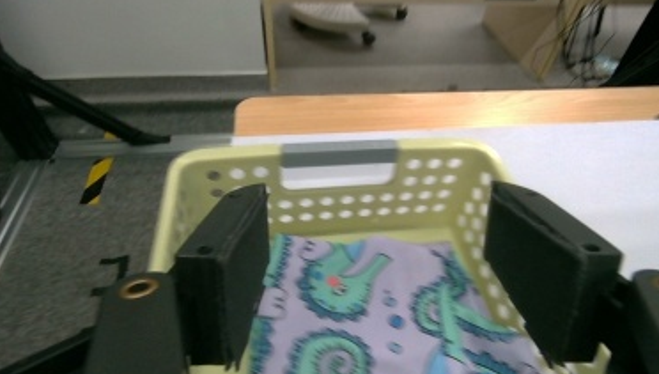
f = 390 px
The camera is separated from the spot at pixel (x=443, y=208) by 0.30 m.
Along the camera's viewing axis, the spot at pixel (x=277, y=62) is 1.62 m out.
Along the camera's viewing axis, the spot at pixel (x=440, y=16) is 2.02 m out.
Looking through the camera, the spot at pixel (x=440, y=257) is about 0.27 m away.
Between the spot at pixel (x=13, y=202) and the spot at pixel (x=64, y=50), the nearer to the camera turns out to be the spot at pixel (x=13, y=202).
